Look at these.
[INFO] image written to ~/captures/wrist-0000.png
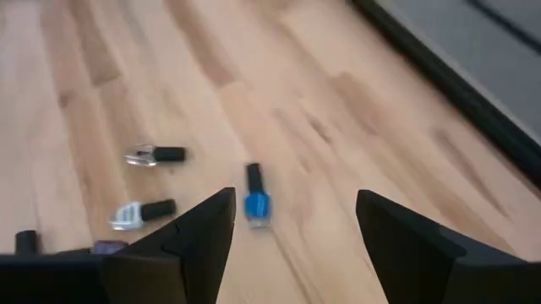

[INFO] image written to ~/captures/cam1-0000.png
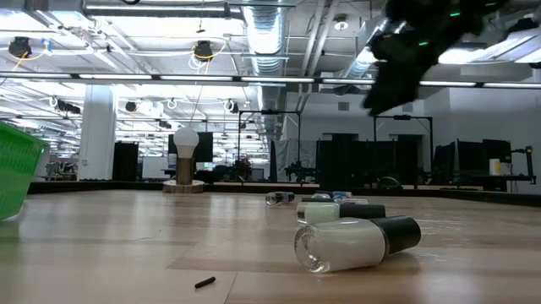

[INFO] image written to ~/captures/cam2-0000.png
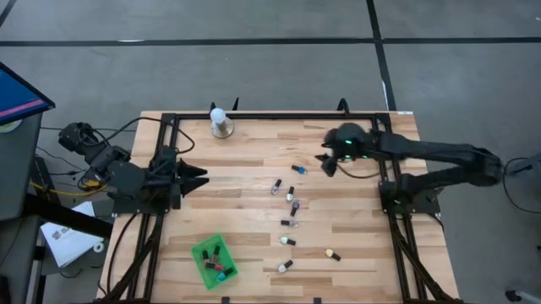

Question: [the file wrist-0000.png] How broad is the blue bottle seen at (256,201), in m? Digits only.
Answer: 0.020

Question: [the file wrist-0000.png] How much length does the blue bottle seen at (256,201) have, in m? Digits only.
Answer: 0.065

